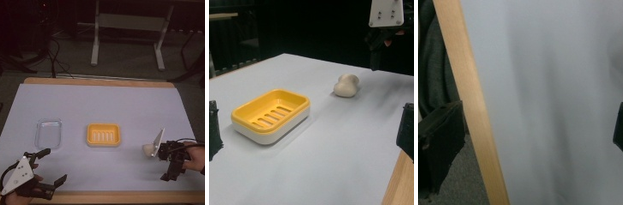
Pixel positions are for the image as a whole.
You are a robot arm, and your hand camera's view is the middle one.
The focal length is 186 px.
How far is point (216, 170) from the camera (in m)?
0.25
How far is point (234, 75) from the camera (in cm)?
57.1
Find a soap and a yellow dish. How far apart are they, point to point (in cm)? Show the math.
Soap: at (346, 85), depth ≈ 41.7 cm
Yellow dish: at (270, 114), depth ≈ 35.3 cm
Offset across the image ≈ 17.3 cm
Depth offset = 41.7 - 35.3 = 6.4 cm
Straight-line distance = √(offset across the image² + depth offset²) = √(17.3² + 6.4²) = 18.4 cm
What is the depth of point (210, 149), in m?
0.09
